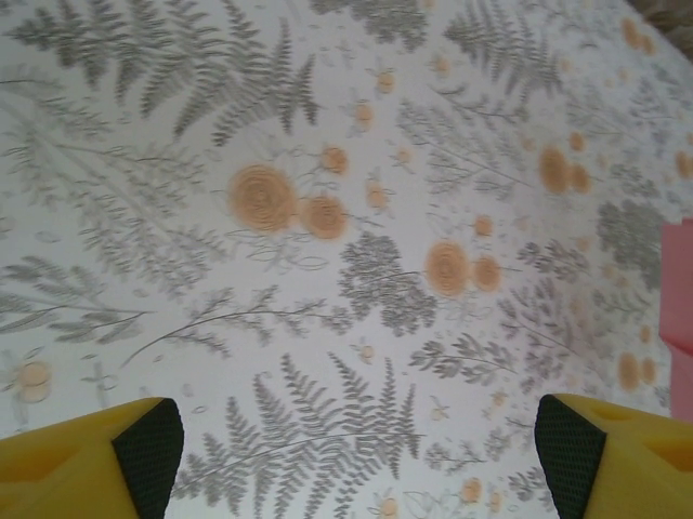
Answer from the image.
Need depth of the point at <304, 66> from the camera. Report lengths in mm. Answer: 273
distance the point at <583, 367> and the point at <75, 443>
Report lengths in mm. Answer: 418
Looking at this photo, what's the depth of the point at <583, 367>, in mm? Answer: 388
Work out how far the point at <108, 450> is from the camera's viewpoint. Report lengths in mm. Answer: 69
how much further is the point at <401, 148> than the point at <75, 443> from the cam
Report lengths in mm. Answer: 236
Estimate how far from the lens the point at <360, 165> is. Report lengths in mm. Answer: 286
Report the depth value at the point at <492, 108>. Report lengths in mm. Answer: 363
